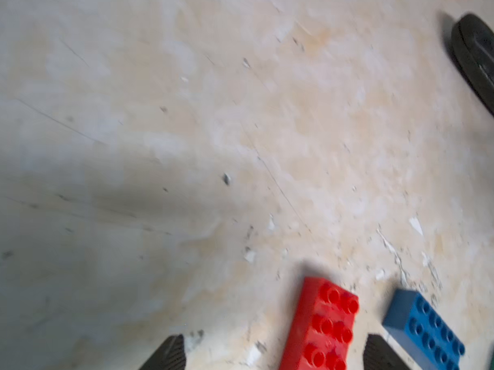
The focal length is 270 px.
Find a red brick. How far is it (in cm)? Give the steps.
Pixel: (317, 345)
Edge pixels: (287, 335), (347, 353)
Size in pixels = sqrt((347 - 287)^2 + (353 - 335)^2) = 63 px
Actual size ≈ 3.6 cm
Distance from the camera = focal length * actual size / size in pixels = 270 * 3.6 / 63 = 15.4 cm
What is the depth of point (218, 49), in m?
0.185
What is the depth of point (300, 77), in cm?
21.4
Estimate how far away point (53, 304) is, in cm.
12.0
